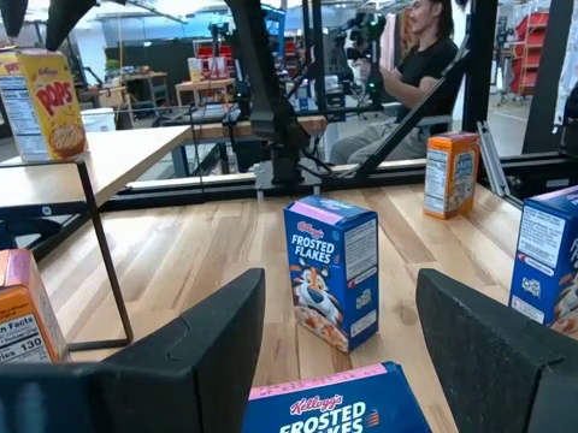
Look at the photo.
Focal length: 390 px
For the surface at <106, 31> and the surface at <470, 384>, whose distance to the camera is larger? surface at <106, 31>
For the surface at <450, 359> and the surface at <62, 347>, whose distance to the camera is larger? surface at <62, 347>
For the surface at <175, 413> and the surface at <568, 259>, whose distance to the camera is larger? surface at <568, 259>
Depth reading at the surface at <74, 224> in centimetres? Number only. 66.9
